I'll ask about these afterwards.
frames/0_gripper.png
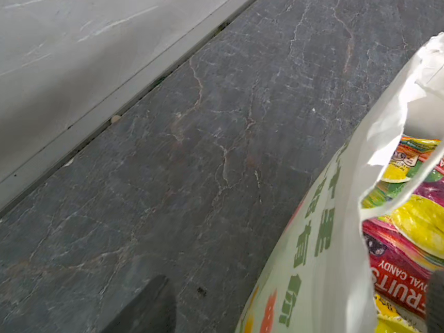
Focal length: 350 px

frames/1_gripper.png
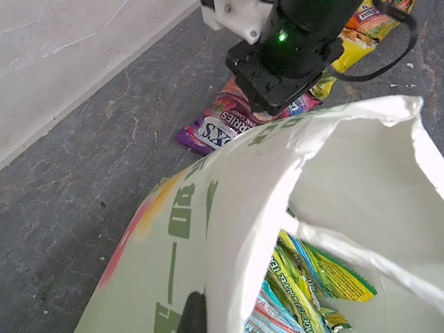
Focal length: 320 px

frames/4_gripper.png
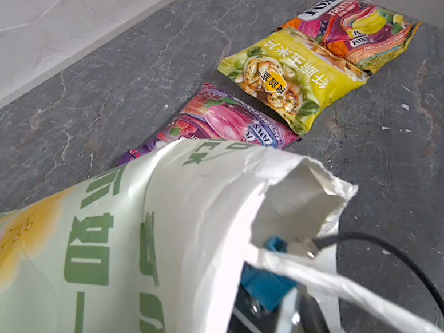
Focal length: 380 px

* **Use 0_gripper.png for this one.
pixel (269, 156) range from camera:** 394 millimetres
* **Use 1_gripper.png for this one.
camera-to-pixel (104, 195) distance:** 419 millimetres
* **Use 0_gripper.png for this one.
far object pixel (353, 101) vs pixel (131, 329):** Pixel (353, 101)
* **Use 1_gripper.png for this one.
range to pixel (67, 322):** 346 millimetres
